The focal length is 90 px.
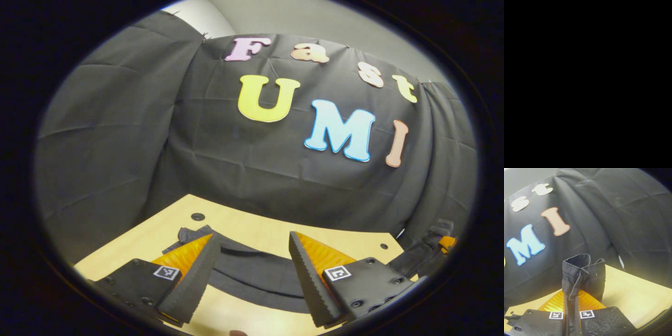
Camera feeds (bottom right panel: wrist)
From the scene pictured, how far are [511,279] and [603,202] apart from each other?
3.595 feet

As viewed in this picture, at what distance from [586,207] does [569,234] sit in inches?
12.93

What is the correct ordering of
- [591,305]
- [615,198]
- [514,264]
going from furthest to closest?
[514,264] → [615,198] → [591,305]

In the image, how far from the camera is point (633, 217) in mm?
434

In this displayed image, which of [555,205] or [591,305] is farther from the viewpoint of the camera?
[555,205]

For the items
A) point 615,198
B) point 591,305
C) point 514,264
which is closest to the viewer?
point 591,305

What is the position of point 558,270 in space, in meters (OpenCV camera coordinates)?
(-0.238, 0.179, 0.650)

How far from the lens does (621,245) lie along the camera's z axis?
652mm

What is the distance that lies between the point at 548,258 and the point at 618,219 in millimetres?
625

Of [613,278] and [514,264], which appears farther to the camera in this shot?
[514,264]

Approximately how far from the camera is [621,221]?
0.515 metres

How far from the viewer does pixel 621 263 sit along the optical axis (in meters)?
0.807

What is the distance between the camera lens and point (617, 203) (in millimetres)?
441

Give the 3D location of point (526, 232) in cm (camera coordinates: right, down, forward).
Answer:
(-49.7, -18.7, 53.4)

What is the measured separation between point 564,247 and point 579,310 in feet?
2.089

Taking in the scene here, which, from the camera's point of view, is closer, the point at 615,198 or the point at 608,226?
the point at 615,198

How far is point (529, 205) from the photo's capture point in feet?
1.689

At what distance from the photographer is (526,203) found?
499 millimetres

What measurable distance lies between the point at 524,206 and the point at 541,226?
1.035 feet

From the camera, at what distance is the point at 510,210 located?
17.27 inches

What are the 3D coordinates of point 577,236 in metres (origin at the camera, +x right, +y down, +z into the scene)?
(-0.086, -0.155, 0.709)

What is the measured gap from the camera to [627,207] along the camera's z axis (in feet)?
1.366

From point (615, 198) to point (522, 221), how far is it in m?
0.759
